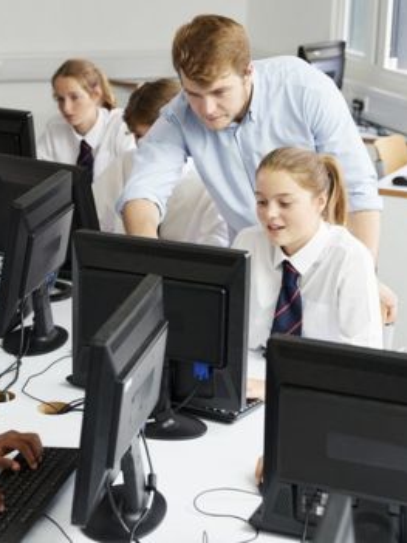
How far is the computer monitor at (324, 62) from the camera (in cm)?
614.5
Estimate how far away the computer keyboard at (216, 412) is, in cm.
248.4
